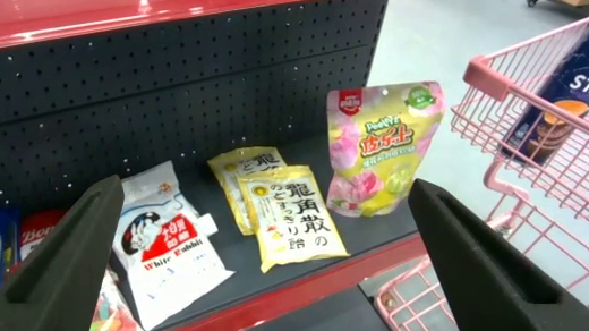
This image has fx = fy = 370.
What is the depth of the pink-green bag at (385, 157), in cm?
57.8
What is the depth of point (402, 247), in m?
0.578
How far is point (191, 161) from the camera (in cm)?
67.3
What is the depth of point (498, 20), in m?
2.657
